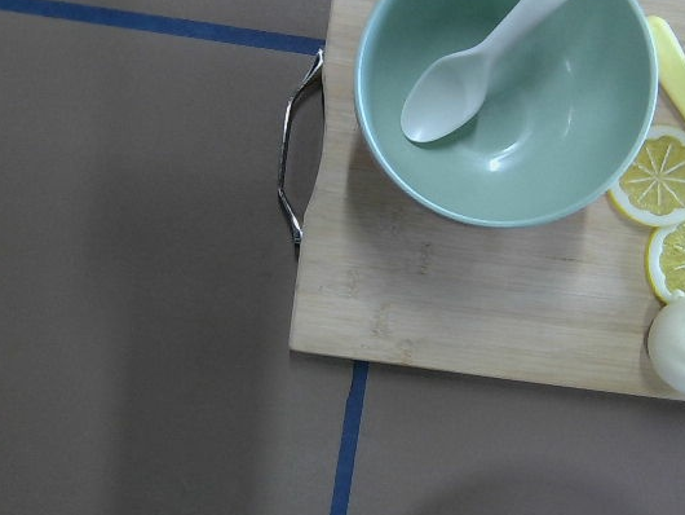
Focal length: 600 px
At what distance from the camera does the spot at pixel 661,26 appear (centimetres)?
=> 33.9 cm.
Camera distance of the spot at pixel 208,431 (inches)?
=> 14.1 in.
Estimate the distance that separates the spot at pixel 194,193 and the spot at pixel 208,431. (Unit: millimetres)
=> 141 mm.
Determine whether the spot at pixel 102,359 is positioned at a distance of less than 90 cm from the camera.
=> Yes.
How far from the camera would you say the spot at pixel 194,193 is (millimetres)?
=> 355 mm.
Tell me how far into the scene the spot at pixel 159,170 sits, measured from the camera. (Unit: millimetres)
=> 355 mm.
